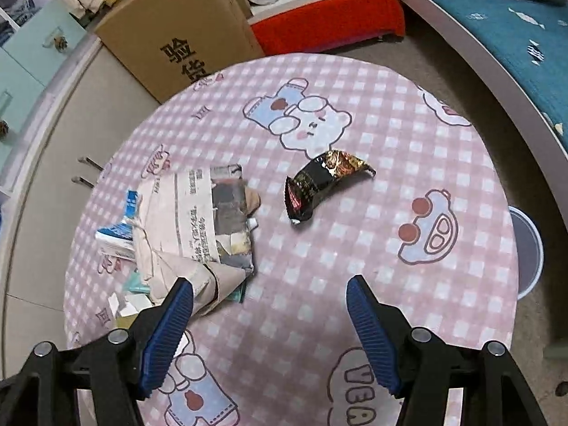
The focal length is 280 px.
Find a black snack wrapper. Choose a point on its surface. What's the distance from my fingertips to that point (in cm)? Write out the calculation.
Where the fingertips would meet: pixel (273, 286), depth: about 12.9 cm
Black snack wrapper: pixel (332, 166), depth: about 23.5 cm
Forward = object depth - fingertip depth = 23.5 - 12.9 = 10.6 cm
Right of the fingertips: about 5.2 cm
Down from the fingertips: about -7.4 cm
Straight-line distance = sqrt(forward^2 + right^2 + down^2) = sqrt(10.6^2 + 5.2^2 + (-7.4)^2) = 13.9 cm
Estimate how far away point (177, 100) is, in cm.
40.6
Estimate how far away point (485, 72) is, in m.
0.632
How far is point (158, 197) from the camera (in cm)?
25.3
